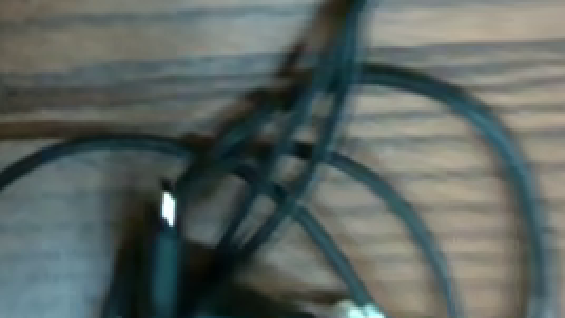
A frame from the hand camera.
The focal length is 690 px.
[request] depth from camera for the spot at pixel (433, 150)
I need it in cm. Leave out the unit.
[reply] 17.4
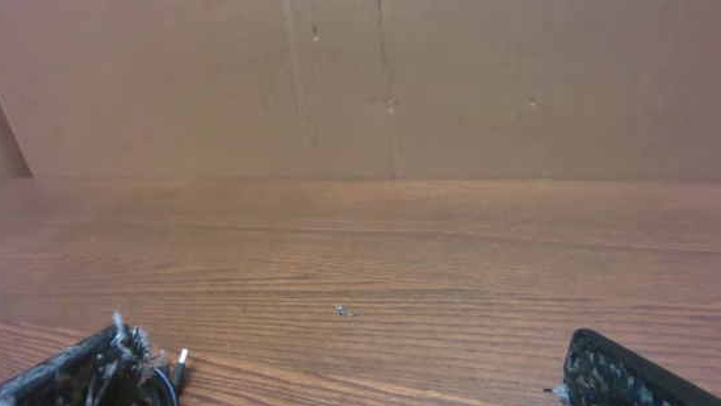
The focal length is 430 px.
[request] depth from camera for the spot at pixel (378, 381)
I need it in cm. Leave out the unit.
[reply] 31.8
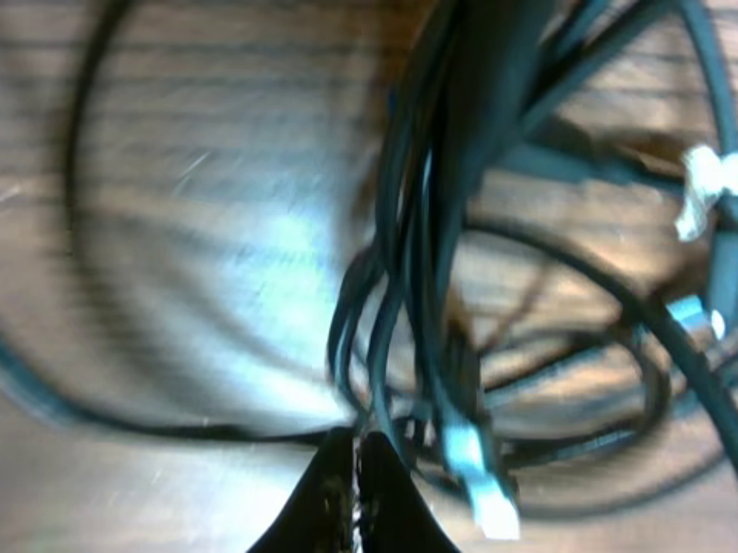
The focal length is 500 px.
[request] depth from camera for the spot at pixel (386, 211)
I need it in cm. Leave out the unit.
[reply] 10.1
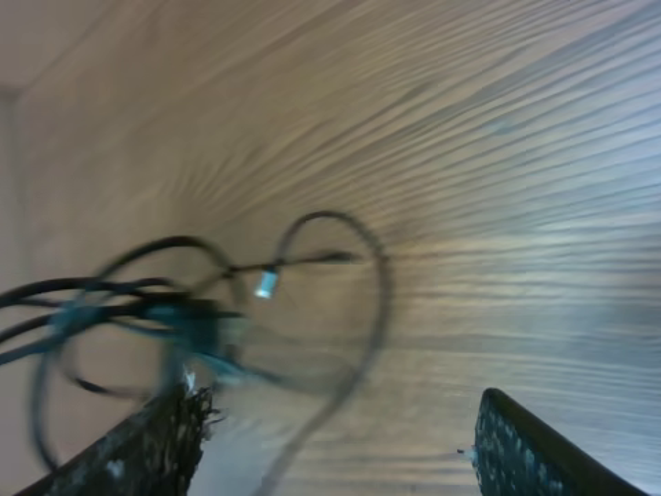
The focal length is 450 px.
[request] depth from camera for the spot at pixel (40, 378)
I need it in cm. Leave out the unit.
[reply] 85.2
